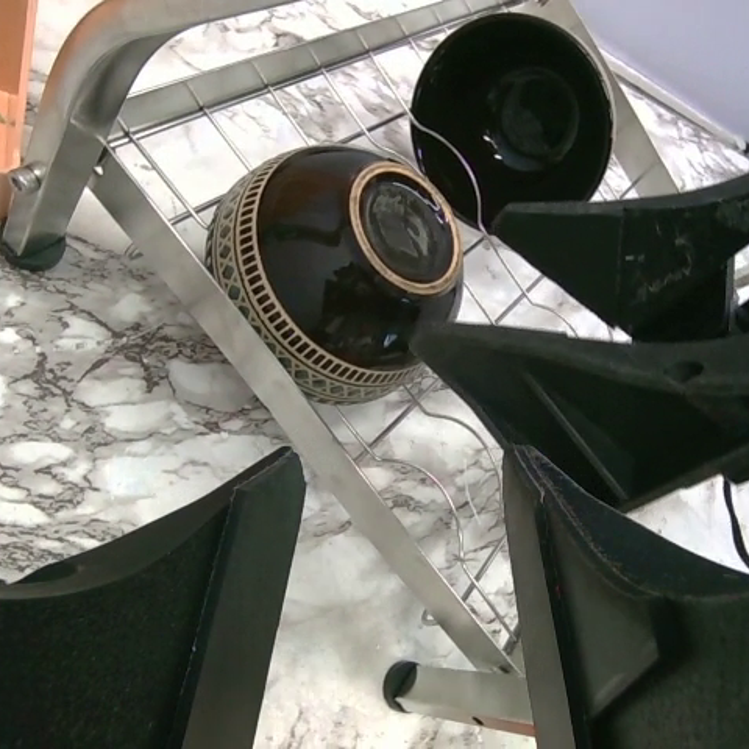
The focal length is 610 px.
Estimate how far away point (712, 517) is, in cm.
51.9
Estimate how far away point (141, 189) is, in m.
0.206
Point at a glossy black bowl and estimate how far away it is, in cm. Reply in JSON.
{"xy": [334, 245], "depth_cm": 21.4}
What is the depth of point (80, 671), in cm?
5.4
